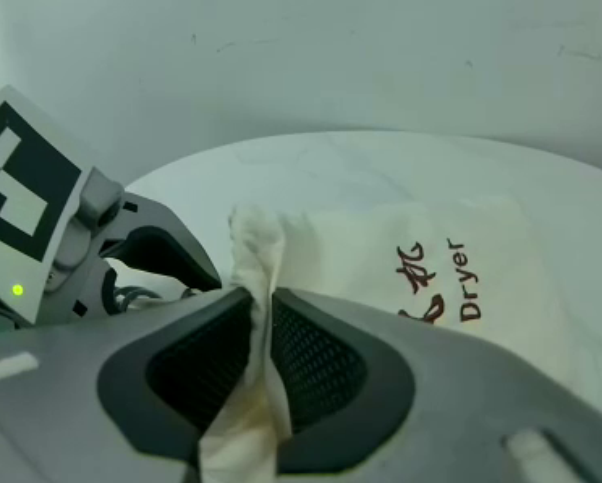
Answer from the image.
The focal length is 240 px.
Out of point (52, 252) and point (492, 151), closest to the camera is point (52, 252).
Point (52, 252) and point (254, 33) sit about 44.2 cm from each other.
Depth comparison of point (157, 93) and point (254, 33): the farther is point (157, 93).
Looking at point (261, 88) and point (148, 217), the one further back is point (261, 88).
